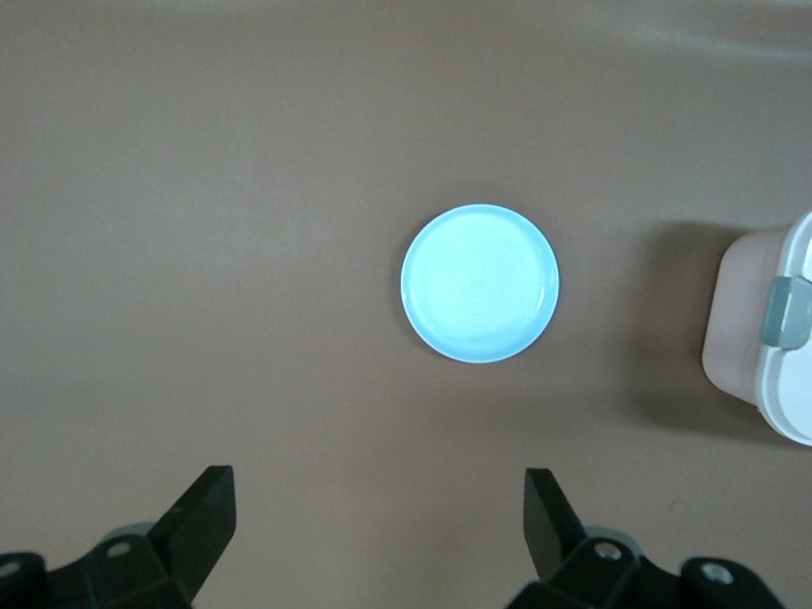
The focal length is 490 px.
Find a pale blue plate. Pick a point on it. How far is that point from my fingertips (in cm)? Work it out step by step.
Where the fingertips would meet: at (379, 495), depth ≈ 16.4 cm
Pale blue plate: at (480, 269), depth ≈ 59.0 cm
Ahead = object depth - fingertip depth = 59.0 - 16.4 = 42.6 cm
Right of the fingertips ≈ 9.4 cm
Down from the fingertips ≈ -11.1 cm
Total distance = √(ahead² + right² + down²) = √(42.6² + 9.4² + (-11.1)²) = 45.0 cm
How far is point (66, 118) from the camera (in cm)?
57.5
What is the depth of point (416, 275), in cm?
58.7
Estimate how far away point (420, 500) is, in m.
0.612
